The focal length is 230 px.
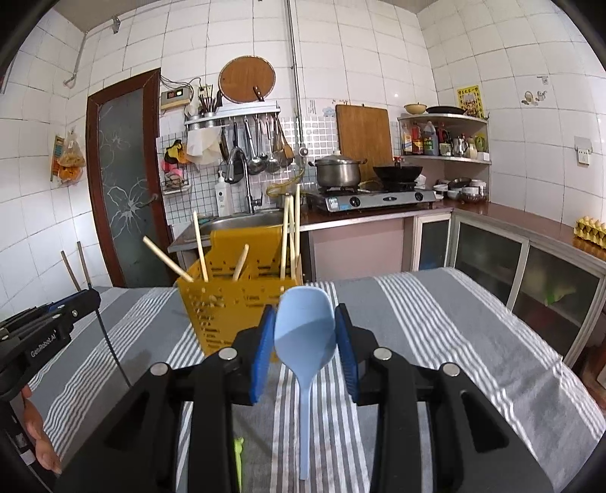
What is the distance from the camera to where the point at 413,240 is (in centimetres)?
118.3

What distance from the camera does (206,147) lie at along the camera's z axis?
1148 mm

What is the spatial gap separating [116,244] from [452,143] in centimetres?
259.6

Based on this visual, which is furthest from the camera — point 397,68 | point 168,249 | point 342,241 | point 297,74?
point 397,68

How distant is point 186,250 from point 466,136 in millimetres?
2016

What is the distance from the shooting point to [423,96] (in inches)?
60.14

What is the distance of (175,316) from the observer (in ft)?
1.266

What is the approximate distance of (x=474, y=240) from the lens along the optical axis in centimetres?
108.8

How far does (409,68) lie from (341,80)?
743 mm

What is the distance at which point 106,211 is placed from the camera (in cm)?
121.4

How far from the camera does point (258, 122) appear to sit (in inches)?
50.19

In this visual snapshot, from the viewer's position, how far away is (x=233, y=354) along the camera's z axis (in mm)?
71

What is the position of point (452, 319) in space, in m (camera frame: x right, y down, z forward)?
(0.240, 0.113, 0.308)

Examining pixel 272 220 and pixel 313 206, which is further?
pixel 313 206

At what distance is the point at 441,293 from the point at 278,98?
1.466 metres

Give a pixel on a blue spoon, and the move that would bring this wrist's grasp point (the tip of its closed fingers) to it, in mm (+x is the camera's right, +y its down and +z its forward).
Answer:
[305, 334], offset (0, 7, -14)

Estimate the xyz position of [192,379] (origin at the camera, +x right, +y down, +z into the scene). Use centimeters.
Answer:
(-3.7, 4.3, 6.3)

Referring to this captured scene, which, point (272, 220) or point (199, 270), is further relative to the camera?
point (272, 220)
